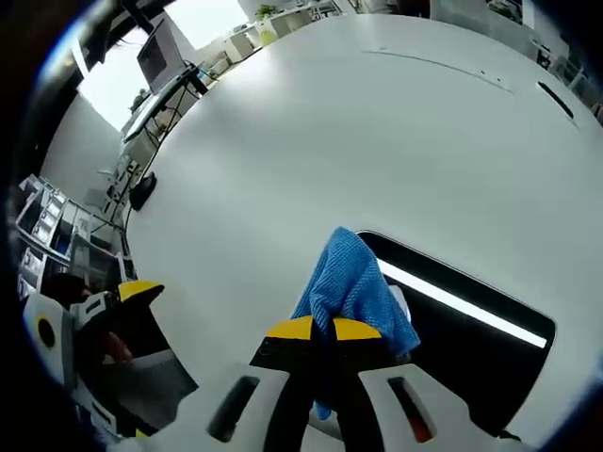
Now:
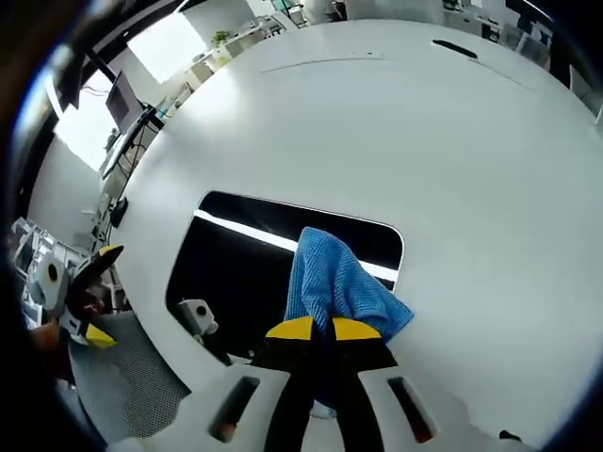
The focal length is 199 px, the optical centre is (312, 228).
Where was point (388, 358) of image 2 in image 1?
on the gripper
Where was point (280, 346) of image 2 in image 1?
on the gripper
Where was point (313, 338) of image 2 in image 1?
on the gripper
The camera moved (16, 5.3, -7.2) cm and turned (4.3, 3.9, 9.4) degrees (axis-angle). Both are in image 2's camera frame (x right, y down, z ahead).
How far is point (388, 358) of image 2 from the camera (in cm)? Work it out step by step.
In image 1: it moves with the camera, so can't triangulate
Depth by eye ≈ 6.5 cm
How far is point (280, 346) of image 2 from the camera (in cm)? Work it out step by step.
In image 1: it moves with the camera, so can't triangulate
Depth by eye ≈ 7.4 cm
